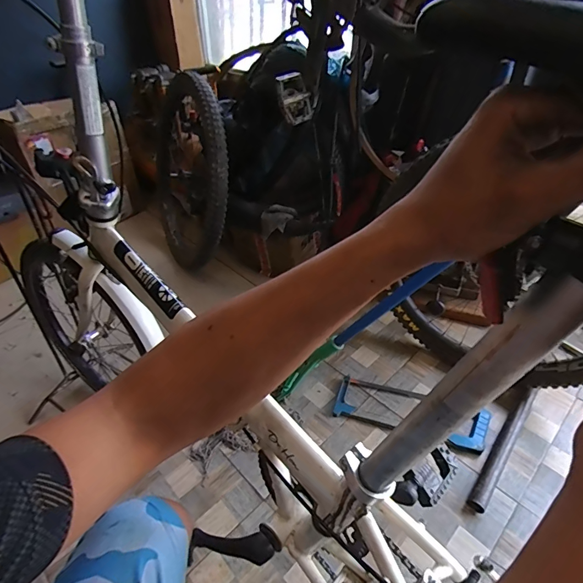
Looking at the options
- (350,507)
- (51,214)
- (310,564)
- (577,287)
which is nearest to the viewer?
(577,287)

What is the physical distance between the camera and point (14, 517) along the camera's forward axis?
0.644ft

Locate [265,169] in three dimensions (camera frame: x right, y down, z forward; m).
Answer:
(-0.089, -0.427, 1.357)

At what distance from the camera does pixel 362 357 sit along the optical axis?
1.16 m

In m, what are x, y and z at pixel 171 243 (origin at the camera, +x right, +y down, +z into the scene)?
(-0.487, -0.193, 1.576)

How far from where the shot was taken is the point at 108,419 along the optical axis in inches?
9.85

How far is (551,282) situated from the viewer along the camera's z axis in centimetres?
21.7

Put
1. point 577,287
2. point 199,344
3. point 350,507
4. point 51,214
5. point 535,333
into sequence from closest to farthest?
point 577,287 → point 535,333 → point 199,344 → point 350,507 → point 51,214

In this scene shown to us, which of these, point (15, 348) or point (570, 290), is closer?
point (570, 290)

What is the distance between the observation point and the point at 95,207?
0.59 m

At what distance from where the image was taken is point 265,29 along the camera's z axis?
2.15 meters

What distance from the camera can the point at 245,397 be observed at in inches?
10.86

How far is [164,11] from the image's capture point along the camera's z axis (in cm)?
169.0

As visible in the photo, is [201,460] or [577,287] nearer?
[577,287]

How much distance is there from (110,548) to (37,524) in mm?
268

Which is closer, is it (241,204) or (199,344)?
(199,344)

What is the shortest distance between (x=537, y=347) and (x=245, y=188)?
1.18 metres

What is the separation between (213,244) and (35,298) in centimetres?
51.8

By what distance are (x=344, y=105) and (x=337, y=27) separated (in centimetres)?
32.1

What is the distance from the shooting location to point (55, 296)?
3.141ft

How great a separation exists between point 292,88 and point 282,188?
43.0 centimetres

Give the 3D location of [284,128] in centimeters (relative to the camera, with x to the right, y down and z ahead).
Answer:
(-2.4, -56.9, 135.7)

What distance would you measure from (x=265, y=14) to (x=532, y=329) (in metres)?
2.41
